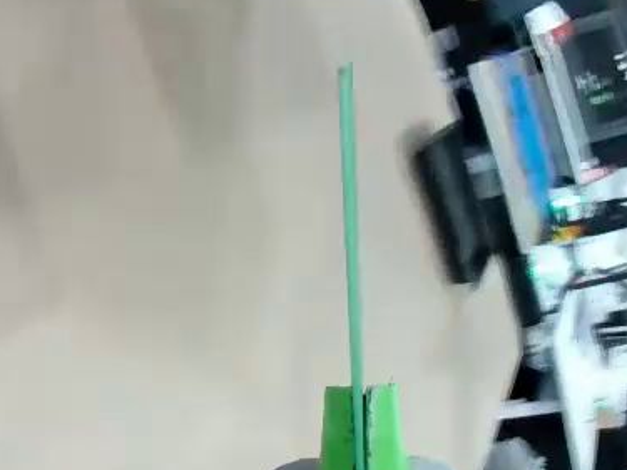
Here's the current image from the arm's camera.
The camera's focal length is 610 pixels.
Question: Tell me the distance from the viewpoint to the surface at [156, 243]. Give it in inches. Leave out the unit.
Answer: 12.7

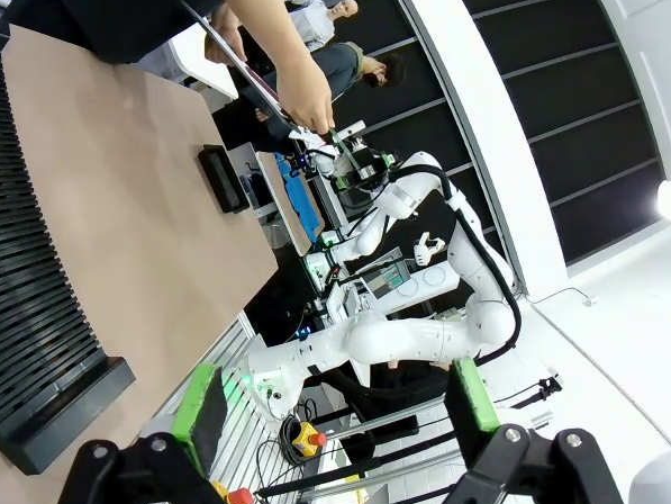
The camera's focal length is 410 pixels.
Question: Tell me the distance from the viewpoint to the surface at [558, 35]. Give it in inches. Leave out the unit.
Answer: 166.0

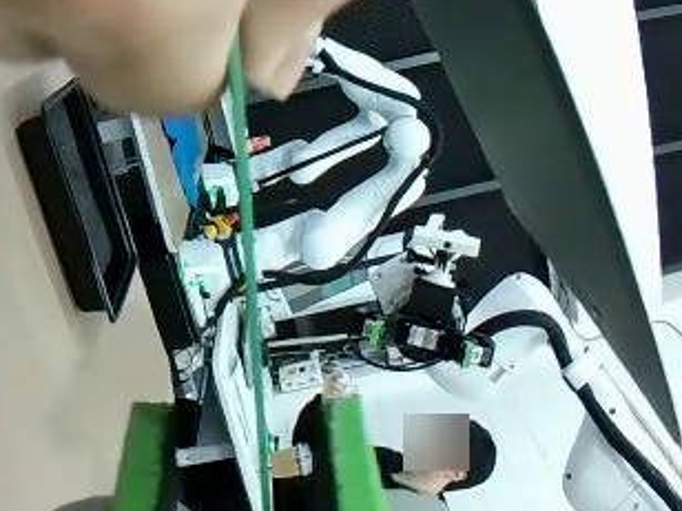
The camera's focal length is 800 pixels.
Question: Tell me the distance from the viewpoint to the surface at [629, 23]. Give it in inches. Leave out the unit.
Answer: 169.5

